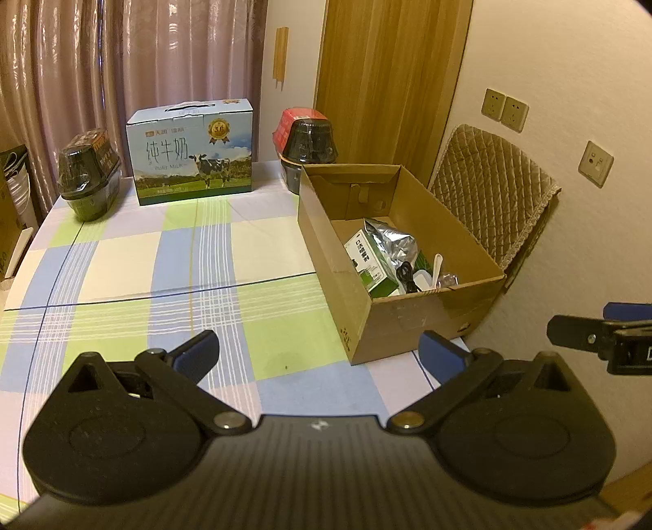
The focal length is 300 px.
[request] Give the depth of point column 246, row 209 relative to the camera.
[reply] Around 61.2cm.
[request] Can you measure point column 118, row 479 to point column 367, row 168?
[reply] Around 56.9cm.
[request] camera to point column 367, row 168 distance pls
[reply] Around 54.8cm.
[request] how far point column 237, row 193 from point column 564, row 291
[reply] Around 86.1cm.
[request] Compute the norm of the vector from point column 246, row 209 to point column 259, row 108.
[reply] Around 98.0cm.
